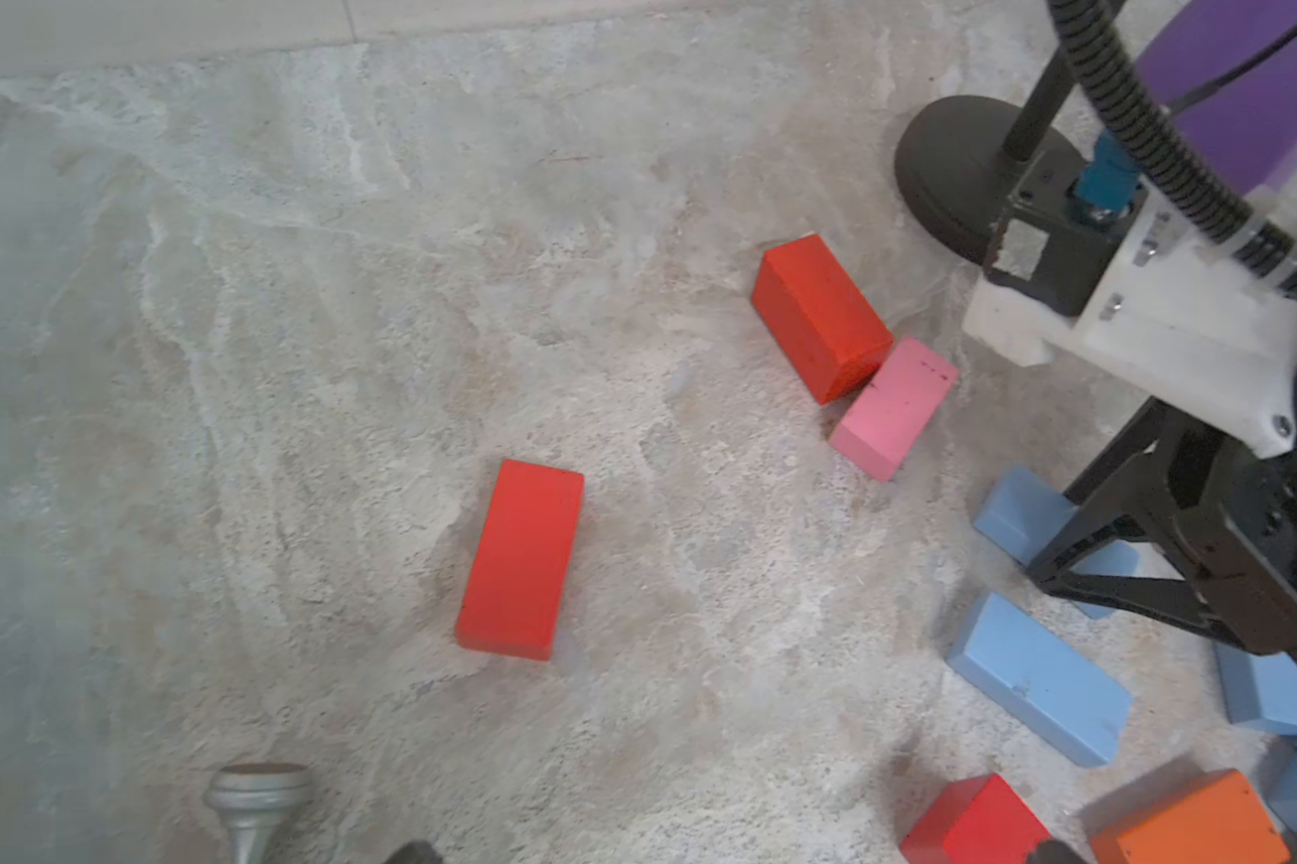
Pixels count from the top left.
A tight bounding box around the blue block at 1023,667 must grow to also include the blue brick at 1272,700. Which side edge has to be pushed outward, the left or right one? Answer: right
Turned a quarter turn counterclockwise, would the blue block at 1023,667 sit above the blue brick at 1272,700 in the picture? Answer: no
